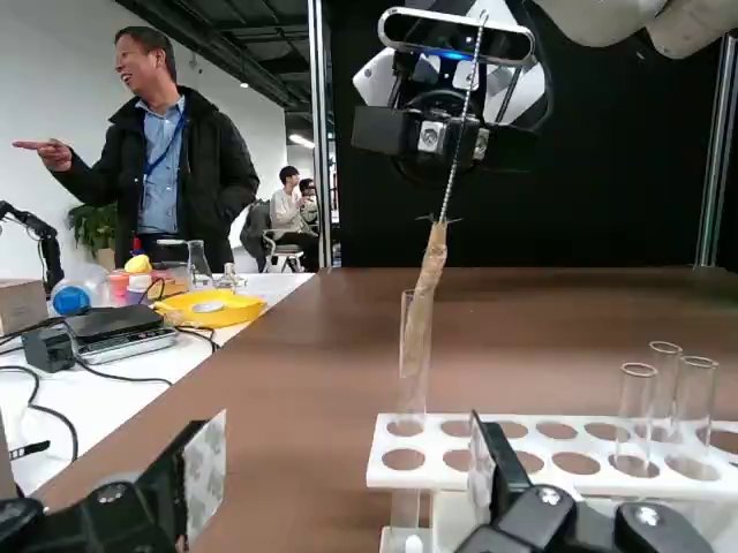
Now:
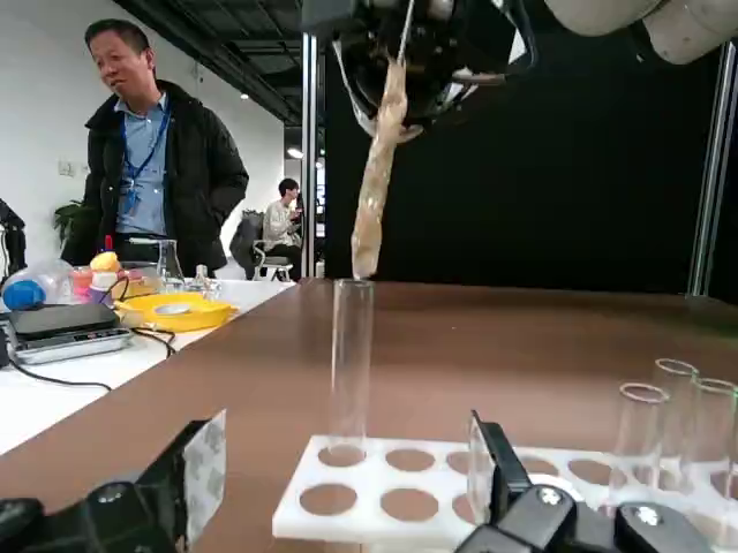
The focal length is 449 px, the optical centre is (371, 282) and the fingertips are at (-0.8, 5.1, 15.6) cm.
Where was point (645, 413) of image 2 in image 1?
[640, 384]
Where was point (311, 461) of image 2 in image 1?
[383, 432]
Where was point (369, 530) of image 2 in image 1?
[439, 479]
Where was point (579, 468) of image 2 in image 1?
[592, 429]
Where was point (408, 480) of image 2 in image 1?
[461, 443]
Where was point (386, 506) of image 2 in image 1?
[449, 462]
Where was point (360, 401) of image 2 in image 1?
[421, 387]
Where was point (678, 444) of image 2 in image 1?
[669, 406]
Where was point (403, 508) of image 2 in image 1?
[461, 463]
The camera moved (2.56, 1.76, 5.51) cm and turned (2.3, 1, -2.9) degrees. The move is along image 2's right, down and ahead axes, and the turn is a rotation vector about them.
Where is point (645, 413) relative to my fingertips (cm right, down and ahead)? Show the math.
Same point in image 1: (640, 384)
Lens distortion: small, but the parallax is too slight for a reliable depth
Depth ≈ 15.2 cm
Right of the camera = (x − centre x) × depth / focal length = (645 − 371) × 15.2 / 449 = 9.3 cm
Down from the camera = (y − centre y) × depth / focal length = (413 − 282) × 15.2 / 449 = 4.4 cm
From the fingertips = (right, down, depth) − fingertips = (9.3, 4.4, 15.2) − (-0.8, 5.1, 15.6) = (10.1, -0.7, -0.4) cm
If I closed now, would that point be between the fingertips? no
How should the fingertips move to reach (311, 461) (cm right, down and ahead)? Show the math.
Same point in image 1: (383, 432)
Lens distortion: small
Without the rotation = (383, 432) rotated by (-2.3, -1, 2.9) degrees = (367, 453)
Parallax in x = 367 − 311 = 56 px
Pixels from centre = 367 − 371 = -4 px
Depth = (focal length × move right − pixels from centre × move ahead) / parallax = (449 × 2.56 − (-4) × 5.51) / 56 = (1149.44 − (-22.04)) / 56 = 1171.48 / 56 = 20.9 cm
Right of the camera = (x − centre x) × depth / focal length = (311 − 371) × 20.9 / 449 = -2.8 cm
Down from the camera = (y − centre y) × depth / focal length = (461 − 282) × 20.9 / 449 = 8.3 cm
From the fingertips = (right, down, depth) − fingertips = (-2.8, 8.3, 20.9) − (-0.8, 5.1, 15.6) = (-2.0, 3.2, 5.3) cm
If I closed now, would that point be between the fingertips? no
